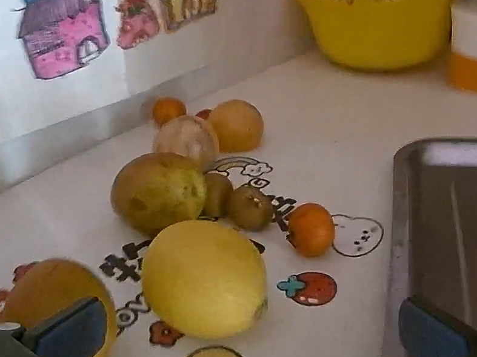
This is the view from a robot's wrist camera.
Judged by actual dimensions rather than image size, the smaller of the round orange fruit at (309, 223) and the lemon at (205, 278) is the round orange fruit.
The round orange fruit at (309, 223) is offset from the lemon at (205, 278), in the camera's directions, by 5.3 cm to the right, 2.0 cm up and 5.9 cm forward.
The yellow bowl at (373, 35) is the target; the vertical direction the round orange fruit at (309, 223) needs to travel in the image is up.
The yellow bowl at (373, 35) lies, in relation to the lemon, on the right side of it in the image.
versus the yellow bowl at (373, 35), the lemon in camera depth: closer
